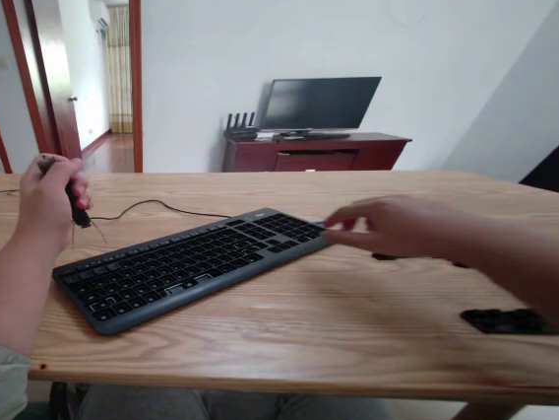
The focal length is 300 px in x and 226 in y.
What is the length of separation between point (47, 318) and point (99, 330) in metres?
0.064

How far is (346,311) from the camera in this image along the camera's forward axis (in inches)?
15.03

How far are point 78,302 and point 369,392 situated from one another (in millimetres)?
278

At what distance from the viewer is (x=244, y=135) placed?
2541 millimetres

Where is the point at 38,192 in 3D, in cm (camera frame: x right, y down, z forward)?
(-19.4, -2.7, 21.2)

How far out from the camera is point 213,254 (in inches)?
16.37

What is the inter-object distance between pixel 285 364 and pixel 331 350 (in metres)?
0.050

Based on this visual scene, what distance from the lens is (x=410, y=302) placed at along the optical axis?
16.96 inches

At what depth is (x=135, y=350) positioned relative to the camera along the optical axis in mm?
238

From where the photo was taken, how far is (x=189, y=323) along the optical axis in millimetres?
291

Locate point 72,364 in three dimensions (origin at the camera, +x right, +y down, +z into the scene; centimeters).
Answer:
(-16.4, 17.7, 20.2)

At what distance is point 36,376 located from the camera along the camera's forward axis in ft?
0.590

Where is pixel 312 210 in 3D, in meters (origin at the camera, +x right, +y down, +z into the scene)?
(0.054, 0.004, 0.696)

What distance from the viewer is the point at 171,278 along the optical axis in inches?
13.54

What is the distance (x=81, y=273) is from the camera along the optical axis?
11.70 inches
